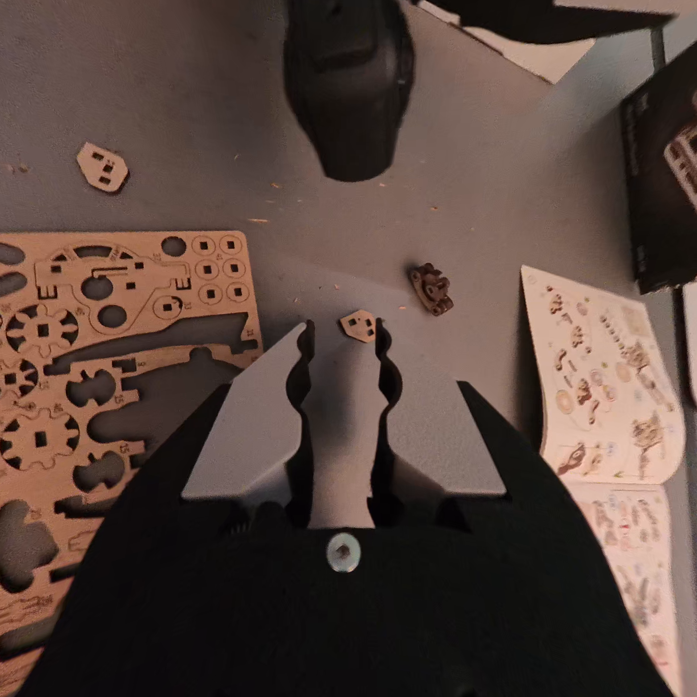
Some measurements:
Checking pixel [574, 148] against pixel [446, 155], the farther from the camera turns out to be pixel [574, 148].
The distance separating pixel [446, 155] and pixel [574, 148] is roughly 14.4 centimeters.
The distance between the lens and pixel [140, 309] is 12.8 centimeters.
